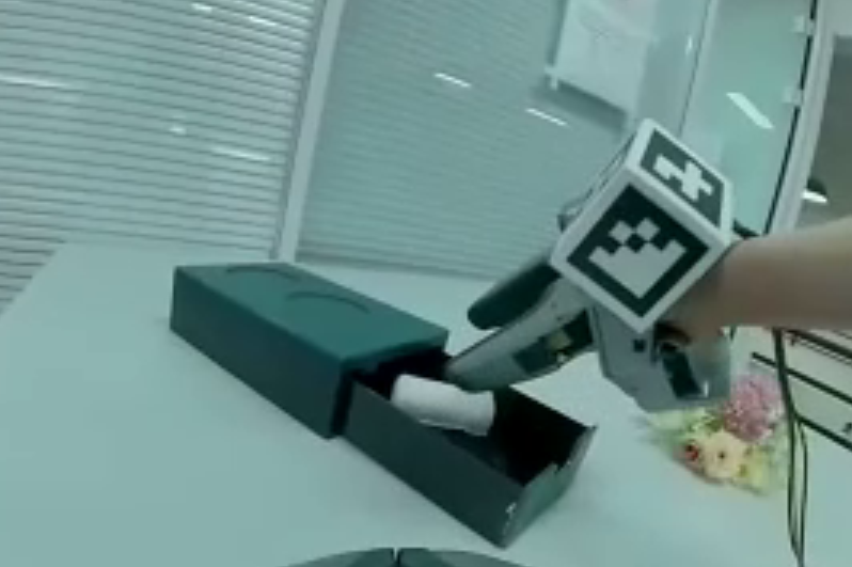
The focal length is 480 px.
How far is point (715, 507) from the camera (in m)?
0.369
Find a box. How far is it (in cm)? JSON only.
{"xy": [280, 318], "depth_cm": 38.6}
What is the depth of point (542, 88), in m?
1.078
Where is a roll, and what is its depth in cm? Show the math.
Location: (446, 405)
Edges: (393, 394), (490, 416)
Apparent size = √((490 - 393)² + (416 - 394)²) = 99 px
Physical size ≈ 8.3 cm
Depth = focal length × physical size / apparent size = 480 × 8.3 / 99 = 40.2 cm
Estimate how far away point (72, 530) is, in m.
0.218
